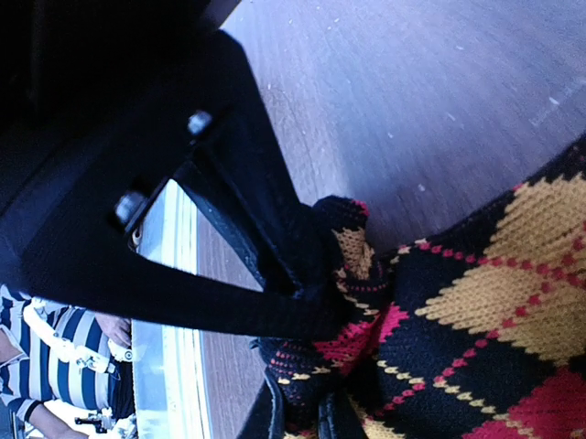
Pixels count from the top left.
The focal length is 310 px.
[INFO] range to the point at (503,161): 0.062 m.
[INFO] distance the point at (290,251) to the point at (547,305): 0.058 m.
[INFO] distance camera to the point at (385,404): 0.069 m.
